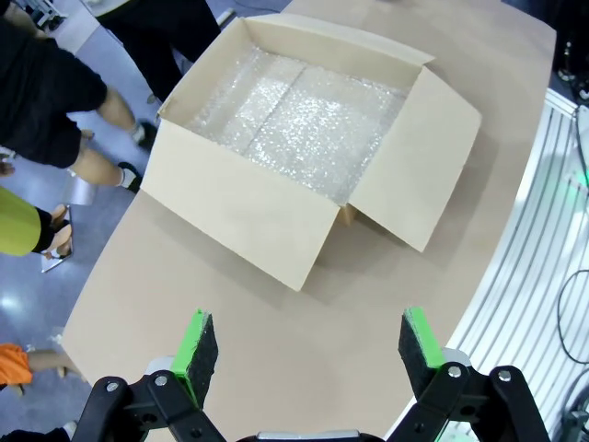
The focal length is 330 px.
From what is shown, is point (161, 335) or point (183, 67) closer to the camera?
point (161, 335)

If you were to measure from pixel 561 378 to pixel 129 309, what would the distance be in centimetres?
85.3

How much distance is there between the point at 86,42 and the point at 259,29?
311.4cm

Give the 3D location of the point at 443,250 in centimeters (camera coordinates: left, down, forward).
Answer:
(-22.1, 3.7, 46.2)

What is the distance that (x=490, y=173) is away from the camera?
47.4 centimetres

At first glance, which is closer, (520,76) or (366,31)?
(520,76)

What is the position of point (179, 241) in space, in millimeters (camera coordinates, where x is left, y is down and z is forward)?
(201, 27, 558)

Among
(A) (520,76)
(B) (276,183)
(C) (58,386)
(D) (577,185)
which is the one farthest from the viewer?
(C) (58,386)

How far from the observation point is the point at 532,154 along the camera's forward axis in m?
0.599

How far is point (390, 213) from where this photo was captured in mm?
404

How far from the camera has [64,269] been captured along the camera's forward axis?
1.728 metres

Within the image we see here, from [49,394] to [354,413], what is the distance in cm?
212.6

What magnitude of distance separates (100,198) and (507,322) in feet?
6.796

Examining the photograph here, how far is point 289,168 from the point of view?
21.26 inches

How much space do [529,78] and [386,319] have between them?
546 mm

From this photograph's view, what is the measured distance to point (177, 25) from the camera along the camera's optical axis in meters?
0.875

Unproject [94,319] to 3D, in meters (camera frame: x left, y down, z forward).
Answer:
(0.391, 0.184, 0.555)

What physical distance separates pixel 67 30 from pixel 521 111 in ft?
12.715

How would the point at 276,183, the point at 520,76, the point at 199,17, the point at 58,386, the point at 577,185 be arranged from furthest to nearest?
the point at 58,386, the point at 199,17, the point at 577,185, the point at 520,76, the point at 276,183

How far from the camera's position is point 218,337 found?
0.498m

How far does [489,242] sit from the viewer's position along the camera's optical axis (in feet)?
1.469

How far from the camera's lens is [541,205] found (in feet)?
1.861

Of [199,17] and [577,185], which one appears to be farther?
[199,17]
